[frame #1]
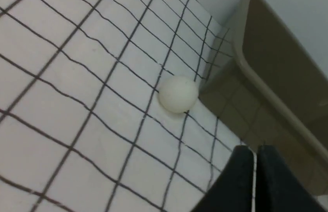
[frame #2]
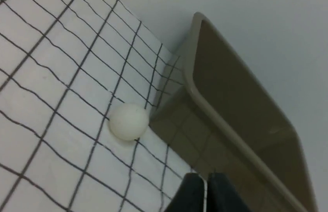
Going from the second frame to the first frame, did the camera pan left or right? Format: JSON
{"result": "left"}
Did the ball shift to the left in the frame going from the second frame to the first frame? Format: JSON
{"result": "no"}
